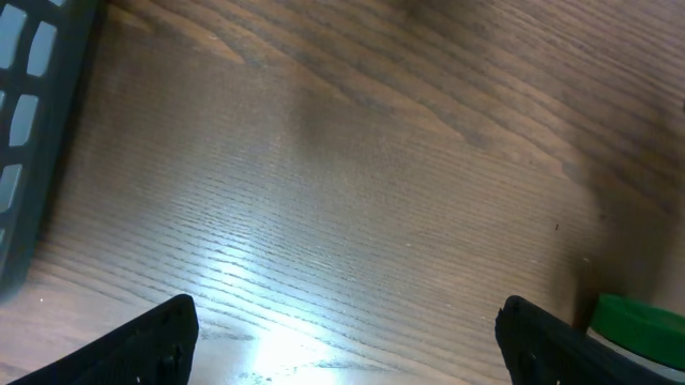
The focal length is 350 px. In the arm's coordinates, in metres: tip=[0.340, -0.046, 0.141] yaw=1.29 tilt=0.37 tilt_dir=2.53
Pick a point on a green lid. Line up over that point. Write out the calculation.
Green lid: pixel (643, 327)
Going straight down, the gripper lands at: (316, 218)
Offset right in the image ~ 0.209 m
Offset up in the image ~ -0.064 m
Image right, in the arm's axes = (cos(yaw), sin(yaw)) = (cos(1.29), sin(1.29)) = (0.277, 0.961)
Image up, in the arm's axes = (-sin(yaw), cos(yaw)) = (-0.961, 0.277)
Move = offset right * image right + offset up * image up = 0.209 * (0.277, 0.961) + (-0.064) * (-0.961, 0.277) = (0.119, 0.183) m
Goal = tip + move = (0.340, -0.046) + (0.119, 0.183) = (0.459, 0.137) m
Length of the move = sqrt(0.119**2 + 0.183**2) = 0.218 m
Lined up already (within 0.02 m)? 0.218 >= 0.02, so no
